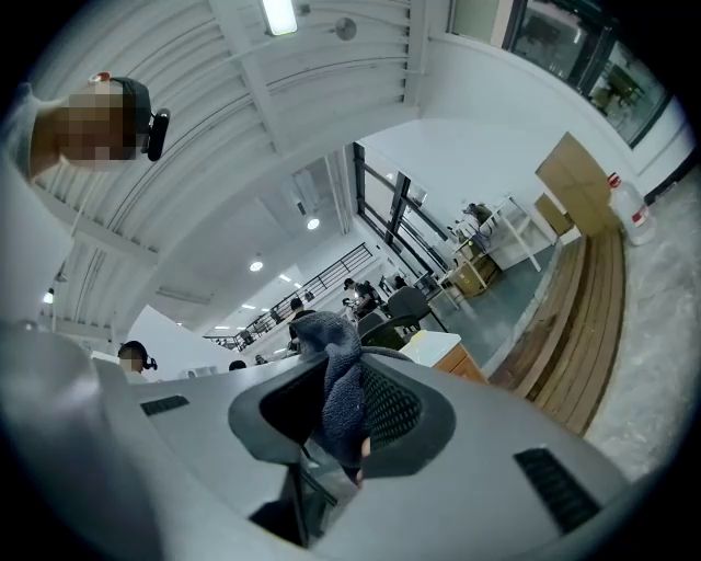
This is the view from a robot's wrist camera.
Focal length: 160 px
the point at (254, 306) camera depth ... 697.2 cm
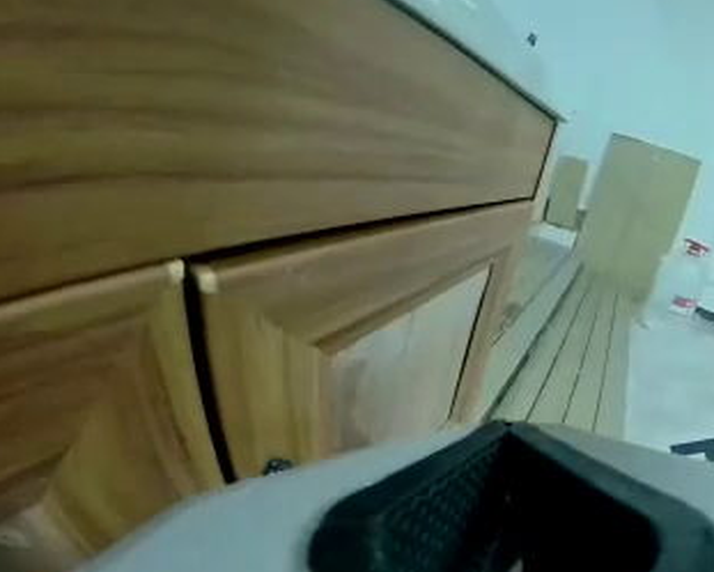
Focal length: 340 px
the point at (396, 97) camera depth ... 10.9 cm
